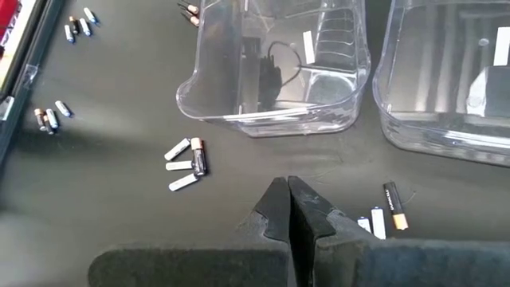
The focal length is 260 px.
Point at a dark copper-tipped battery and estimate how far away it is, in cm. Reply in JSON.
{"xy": [390, 186], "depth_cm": 25.0}
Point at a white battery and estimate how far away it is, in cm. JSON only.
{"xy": [188, 179], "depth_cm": 33.8}
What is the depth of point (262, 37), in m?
0.353
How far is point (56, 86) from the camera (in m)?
0.516
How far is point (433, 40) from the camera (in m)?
0.270
